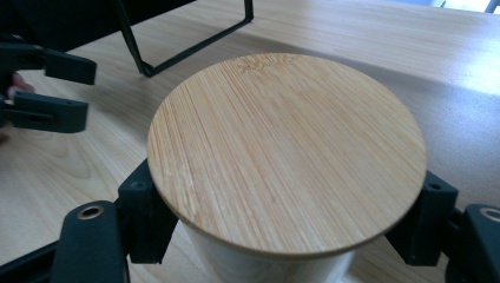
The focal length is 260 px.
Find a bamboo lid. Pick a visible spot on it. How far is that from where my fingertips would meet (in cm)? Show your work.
Where the fingertips would meet: at (269, 156), depth ≈ 11.2 cm
Bamboo lid: at (287, 151), depth ≈ 6.8 cm
Forward = object depth − fingertip depth = 6.8 − 11.2 = -4.4 cm
Right of the fingertips ≈ 0.1 cm
Down from the fingertips ≈ -0.4 cm
Total distance = √(forward² + right² + down²) = √((-4.4)² + 0.1² + (-0.4)²) = 4.4 cm
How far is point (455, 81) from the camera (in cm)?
25.0
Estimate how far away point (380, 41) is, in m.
0.322
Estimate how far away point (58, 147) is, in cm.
22.3
